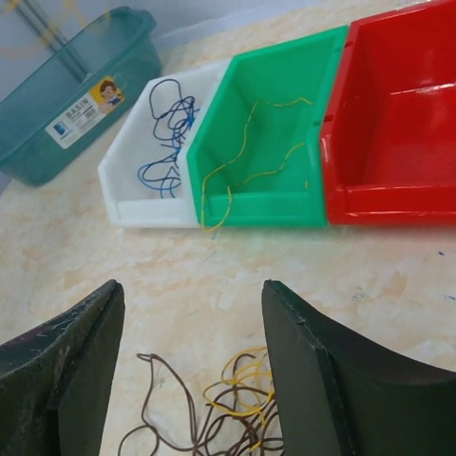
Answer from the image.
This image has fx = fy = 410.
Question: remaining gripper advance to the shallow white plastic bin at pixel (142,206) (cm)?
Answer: Close to 20.9 cm.

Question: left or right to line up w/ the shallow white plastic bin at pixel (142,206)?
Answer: Left, no doubt.

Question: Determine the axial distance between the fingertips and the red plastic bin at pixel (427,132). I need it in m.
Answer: Around 0.207 m forward.

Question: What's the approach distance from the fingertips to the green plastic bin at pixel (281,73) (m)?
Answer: Roughly 0.304 m ahead of the tips.

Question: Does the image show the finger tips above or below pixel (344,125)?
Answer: The finger tips appear below pixel (344,125) in the image.

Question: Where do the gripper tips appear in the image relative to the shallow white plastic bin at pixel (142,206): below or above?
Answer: In the image, the gripper tips are below the shallow white plastic bin at pixel (142,206).

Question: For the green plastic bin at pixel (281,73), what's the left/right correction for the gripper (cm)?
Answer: About 8.1 cm to the right, I think.

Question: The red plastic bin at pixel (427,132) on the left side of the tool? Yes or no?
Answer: no

